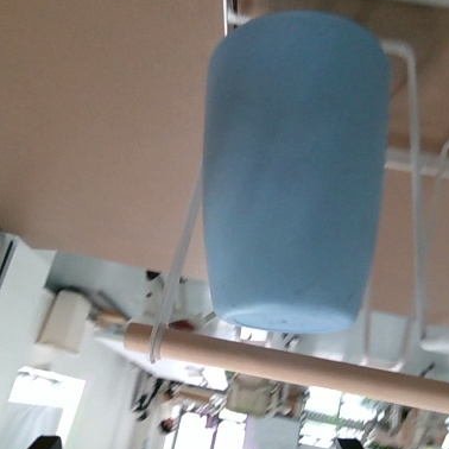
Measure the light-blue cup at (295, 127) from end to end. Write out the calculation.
Actual size ≈ 12.3 cm
Edge pixels: (284, 330), (302, 11)
Size in pixels = √((302 − 284)² + (330 − 11)²) = 320 px
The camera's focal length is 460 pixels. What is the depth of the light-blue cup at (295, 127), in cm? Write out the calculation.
Depth = focal length × actual size / size in pixels = 460 × 12.3 / 320 = 17.7 cm
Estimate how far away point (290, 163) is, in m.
0.17
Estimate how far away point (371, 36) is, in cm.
18.3
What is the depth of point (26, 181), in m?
0.49
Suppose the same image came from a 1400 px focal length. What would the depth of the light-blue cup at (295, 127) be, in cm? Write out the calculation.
Depth = focal length × actual size / size in pixels = 1400 × 12.3 / 320 = 53.8 cm
